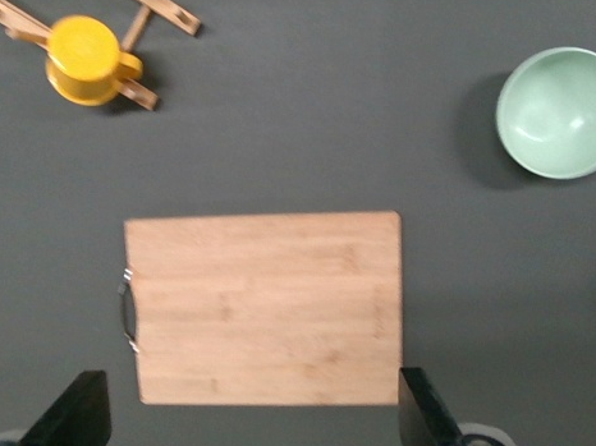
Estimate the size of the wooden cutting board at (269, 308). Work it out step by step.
Real span ~ 32.7 cm
Edge pixels: (136, 308), (400, 308)
Span in the image = 400 - 136 = 264 px
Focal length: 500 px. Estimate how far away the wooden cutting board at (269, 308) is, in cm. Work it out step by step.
Distance from the camera = focal length * real span / span in the image = 500 * 32.7 / 264 = 61.9 cm
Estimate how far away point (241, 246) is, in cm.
60.0
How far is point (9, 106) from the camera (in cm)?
61.1
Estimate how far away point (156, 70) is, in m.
0.592
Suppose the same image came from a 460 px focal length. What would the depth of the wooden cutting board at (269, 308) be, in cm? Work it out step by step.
Distance from the camera = focal length * real span / span in the image = 460 * 32.7 / 264 = 57.0 cm
